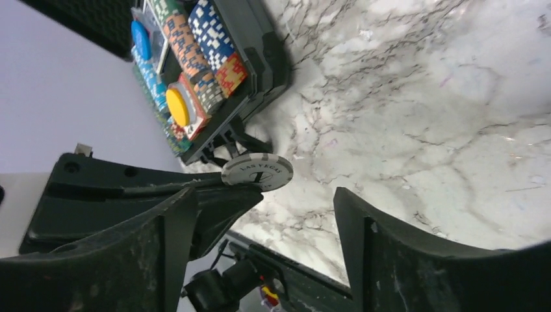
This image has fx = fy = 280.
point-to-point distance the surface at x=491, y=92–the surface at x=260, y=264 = 19 inches
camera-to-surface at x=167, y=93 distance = 14 inches
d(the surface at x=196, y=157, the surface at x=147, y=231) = 15 inches
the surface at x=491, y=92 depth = 6 inches
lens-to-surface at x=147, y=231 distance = 4 inches
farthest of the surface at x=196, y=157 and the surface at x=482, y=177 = the surface at x=196, y=157
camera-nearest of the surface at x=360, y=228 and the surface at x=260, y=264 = the surface at x=360, y=228
